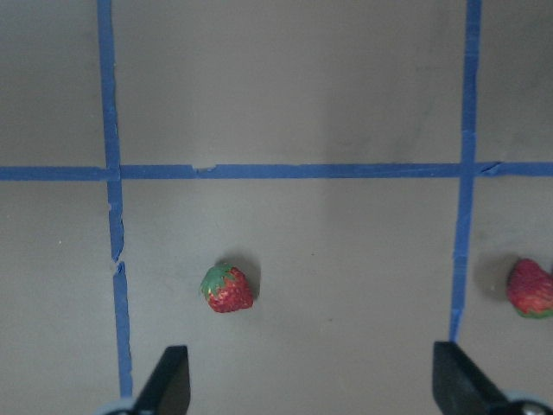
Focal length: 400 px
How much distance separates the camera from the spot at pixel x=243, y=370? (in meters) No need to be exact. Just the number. 0.30
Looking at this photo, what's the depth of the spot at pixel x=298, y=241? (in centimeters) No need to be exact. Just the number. 28
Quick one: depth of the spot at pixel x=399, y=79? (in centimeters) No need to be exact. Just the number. 26
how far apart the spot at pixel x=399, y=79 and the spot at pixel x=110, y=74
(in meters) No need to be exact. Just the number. 0.19
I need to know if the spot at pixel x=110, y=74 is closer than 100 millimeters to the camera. no
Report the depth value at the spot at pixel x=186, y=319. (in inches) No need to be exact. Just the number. 11
